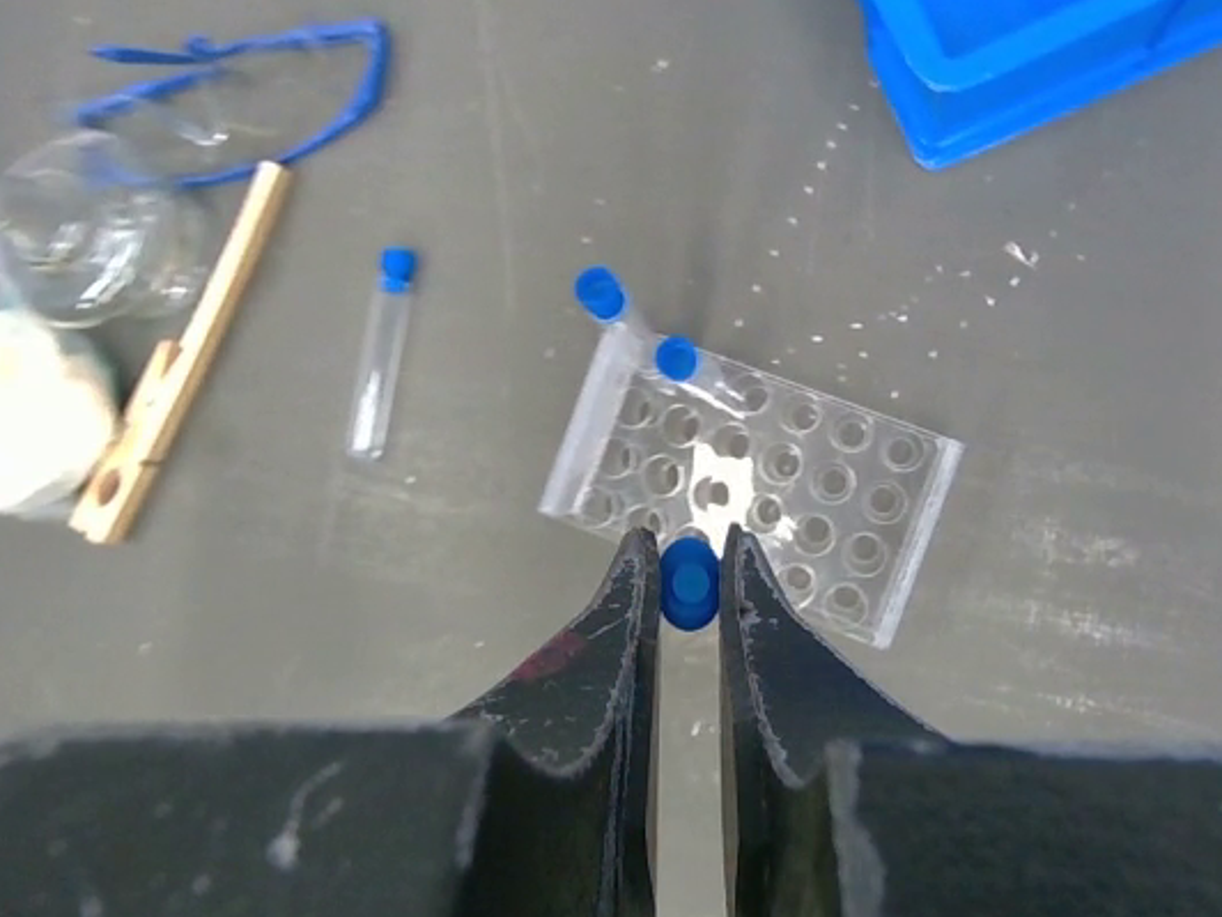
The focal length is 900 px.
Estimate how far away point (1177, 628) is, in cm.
32.2
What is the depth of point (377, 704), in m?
0.367
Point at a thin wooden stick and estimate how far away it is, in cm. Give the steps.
Pixel: (115, 490)
Endpoints: (91, 541), (279, 165)
Size in the image = sqrt((279 - 91)^2 + (541 - 165)^2) = 420 px
True size: about 17.8 cm
Depth = focal length * true size / size in the image = 900 * 17.8 / 420 = 38.1 cm
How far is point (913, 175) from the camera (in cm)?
34.6
